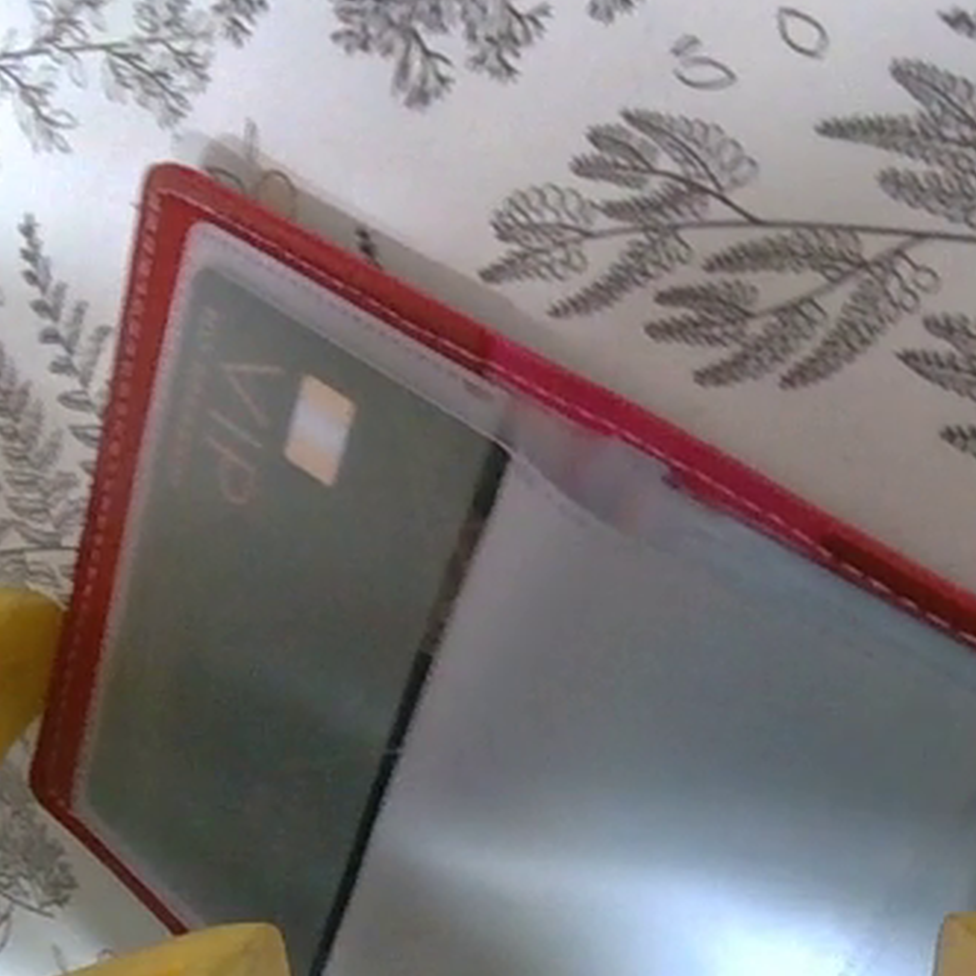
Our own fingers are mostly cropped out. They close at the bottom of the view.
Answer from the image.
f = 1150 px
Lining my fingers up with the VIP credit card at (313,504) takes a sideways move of 3.6 cm left.
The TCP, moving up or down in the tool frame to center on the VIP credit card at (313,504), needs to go 1.5 cm up.
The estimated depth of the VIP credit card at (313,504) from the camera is 14.3 cm.
